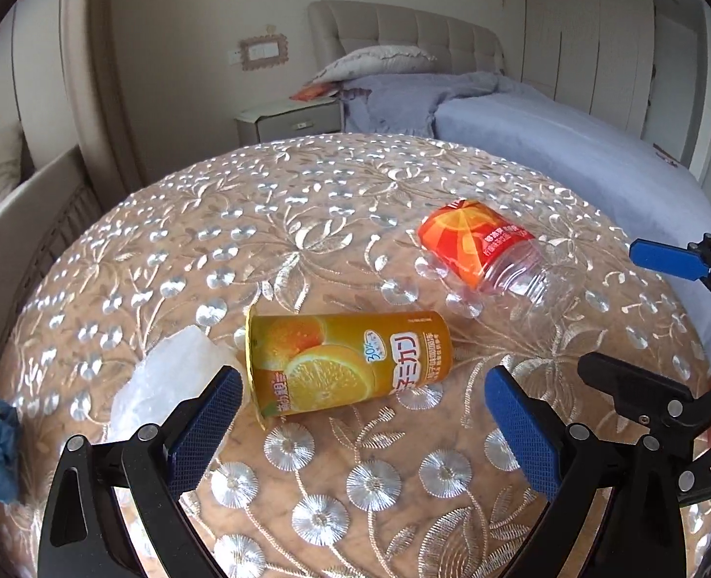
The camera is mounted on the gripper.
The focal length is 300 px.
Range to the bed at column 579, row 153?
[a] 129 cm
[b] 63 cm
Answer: [b] 63 cm
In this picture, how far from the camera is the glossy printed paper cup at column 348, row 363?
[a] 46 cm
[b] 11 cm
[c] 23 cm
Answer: [b] 11 cm
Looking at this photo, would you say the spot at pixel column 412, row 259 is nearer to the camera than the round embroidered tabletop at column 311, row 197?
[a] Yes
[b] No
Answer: [a] Yes
